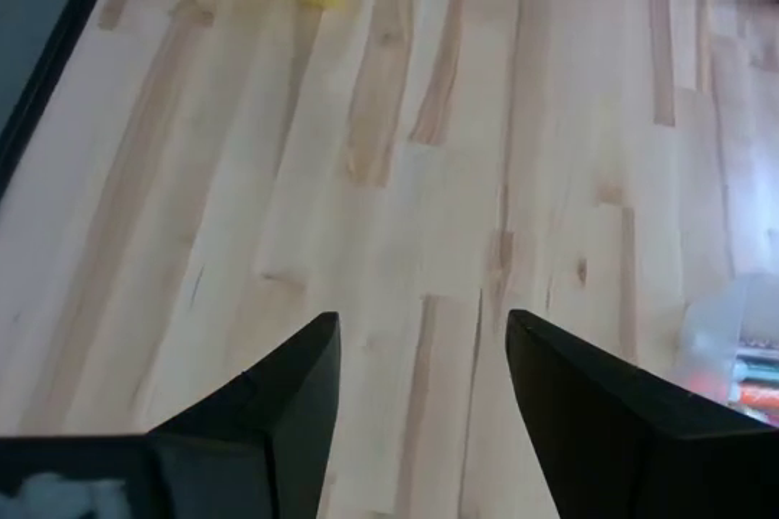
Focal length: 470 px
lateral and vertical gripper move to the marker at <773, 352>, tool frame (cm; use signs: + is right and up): (29.8, -14.7)
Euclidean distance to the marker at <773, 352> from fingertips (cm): 40.2
